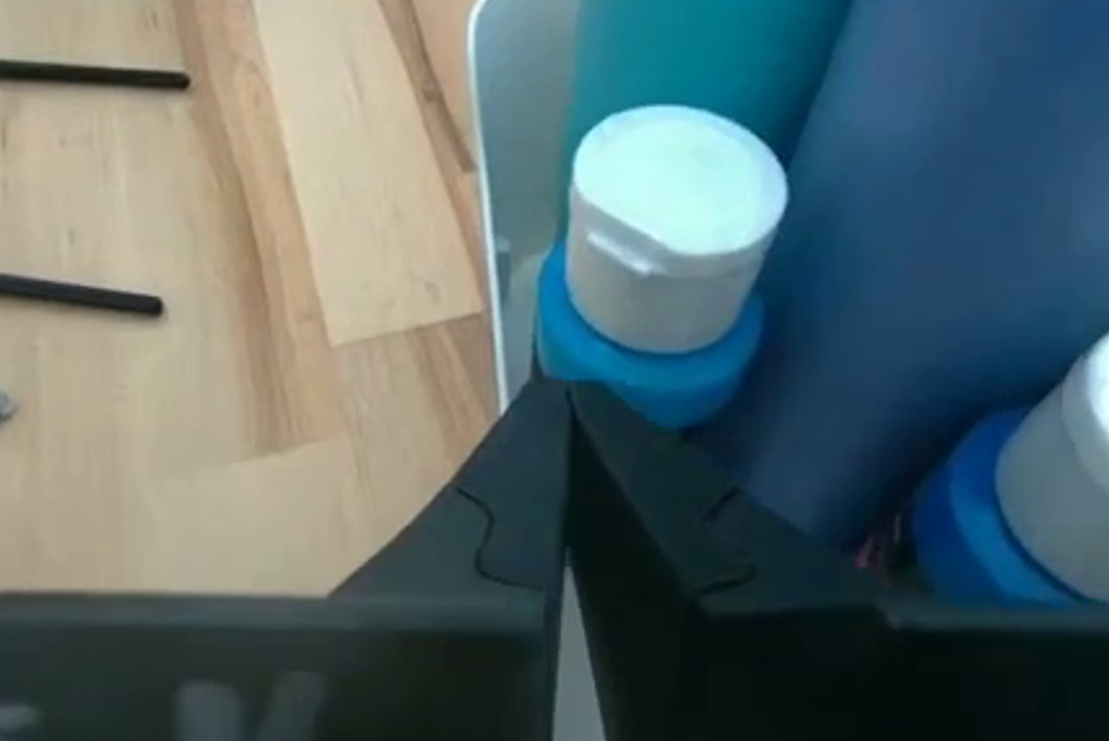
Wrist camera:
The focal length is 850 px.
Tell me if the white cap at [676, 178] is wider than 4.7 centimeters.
No.
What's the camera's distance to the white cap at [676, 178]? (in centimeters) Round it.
About 11 centimeters.
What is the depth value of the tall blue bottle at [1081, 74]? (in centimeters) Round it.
About 8 centimeters.
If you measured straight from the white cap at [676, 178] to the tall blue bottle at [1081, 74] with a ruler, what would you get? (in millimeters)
About 44 millimeters.
